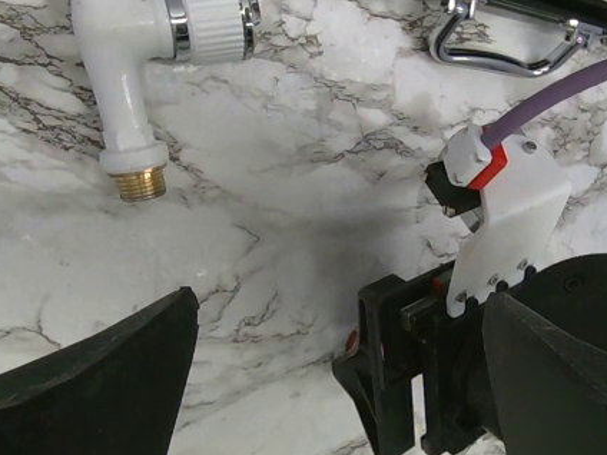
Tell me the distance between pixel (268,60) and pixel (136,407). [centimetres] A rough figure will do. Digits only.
21

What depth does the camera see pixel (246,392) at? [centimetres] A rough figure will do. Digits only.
33

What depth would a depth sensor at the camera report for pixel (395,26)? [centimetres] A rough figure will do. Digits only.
31

